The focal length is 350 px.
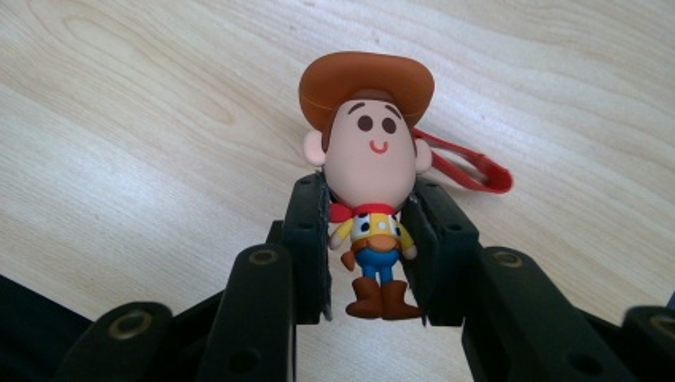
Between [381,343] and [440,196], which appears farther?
[381,343]

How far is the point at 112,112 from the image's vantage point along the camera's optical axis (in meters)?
0.187

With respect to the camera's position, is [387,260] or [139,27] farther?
[139,27]

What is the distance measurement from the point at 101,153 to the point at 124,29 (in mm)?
69

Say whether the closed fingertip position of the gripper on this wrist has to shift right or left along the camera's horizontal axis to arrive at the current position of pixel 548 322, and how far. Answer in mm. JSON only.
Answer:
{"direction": "right", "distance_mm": 26}

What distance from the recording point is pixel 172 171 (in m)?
0.189

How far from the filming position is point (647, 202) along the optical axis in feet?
0.663

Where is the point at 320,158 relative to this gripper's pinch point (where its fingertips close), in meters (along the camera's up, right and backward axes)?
(0.019, -0.014, -0.003)

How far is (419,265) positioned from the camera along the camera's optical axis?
8.8cm

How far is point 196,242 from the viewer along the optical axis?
191 mm

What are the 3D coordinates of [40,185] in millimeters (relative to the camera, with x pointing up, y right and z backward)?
(4, -161, -186)

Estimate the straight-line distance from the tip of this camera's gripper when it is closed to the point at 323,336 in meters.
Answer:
0.112

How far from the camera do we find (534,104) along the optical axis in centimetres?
19.7

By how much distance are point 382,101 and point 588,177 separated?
16.3 cm

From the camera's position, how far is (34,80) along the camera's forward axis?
0.185 meters

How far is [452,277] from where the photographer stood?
80 millimetres

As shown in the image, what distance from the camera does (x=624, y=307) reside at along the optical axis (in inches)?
8.00

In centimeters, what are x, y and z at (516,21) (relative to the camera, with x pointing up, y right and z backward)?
(9.7, 10.3, -19.5)

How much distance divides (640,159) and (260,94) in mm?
224

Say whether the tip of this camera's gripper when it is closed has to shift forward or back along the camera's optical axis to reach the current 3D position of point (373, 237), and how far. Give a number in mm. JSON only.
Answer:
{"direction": "back", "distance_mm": 25}

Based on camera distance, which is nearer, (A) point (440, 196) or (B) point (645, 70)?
(A) point (440, 196)

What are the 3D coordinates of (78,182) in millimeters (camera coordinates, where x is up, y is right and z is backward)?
(5, -140, -187)

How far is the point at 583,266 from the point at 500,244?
52mm

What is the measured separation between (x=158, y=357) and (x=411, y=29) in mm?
195

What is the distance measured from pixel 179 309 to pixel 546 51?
25.4 cm
